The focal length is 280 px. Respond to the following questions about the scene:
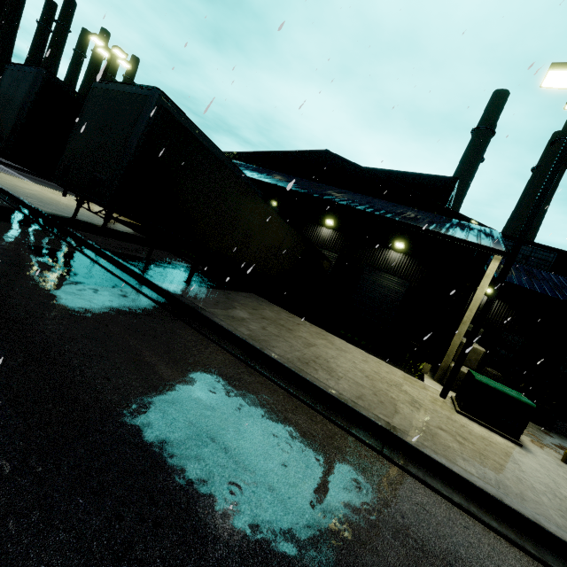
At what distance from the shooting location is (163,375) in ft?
14.0

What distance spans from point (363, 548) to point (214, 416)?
2156 millimetres

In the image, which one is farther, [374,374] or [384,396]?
[374,374]

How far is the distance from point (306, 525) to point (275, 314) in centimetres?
769

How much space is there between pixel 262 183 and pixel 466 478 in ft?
48.7

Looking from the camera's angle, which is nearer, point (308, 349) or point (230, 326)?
point (230, 326)

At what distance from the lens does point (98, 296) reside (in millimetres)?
6109

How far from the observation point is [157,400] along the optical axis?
144 inches

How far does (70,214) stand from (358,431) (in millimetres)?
14919

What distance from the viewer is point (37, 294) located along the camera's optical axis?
16.7ft

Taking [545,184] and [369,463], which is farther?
[545,184]

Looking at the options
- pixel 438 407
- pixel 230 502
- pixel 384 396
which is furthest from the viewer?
pixel 438 407

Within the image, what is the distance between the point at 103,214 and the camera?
18.8 meters

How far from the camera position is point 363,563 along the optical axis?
264cm

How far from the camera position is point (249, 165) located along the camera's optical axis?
23266 millimetres

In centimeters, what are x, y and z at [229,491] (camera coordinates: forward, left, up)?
(281, 54, -206)

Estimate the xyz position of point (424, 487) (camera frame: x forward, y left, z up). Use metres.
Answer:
(4.20, -2.09, -3.02)

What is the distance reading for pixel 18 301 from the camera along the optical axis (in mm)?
4594

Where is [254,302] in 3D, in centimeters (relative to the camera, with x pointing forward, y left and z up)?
(1081, 110, -73)

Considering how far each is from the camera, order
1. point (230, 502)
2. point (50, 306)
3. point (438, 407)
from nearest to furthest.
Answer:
1. point (230, 502)
2. point (50, 306)
3. point (438, 407)

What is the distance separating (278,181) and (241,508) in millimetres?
16668

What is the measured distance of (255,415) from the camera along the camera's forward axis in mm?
4230

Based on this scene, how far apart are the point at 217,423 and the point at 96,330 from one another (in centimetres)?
266
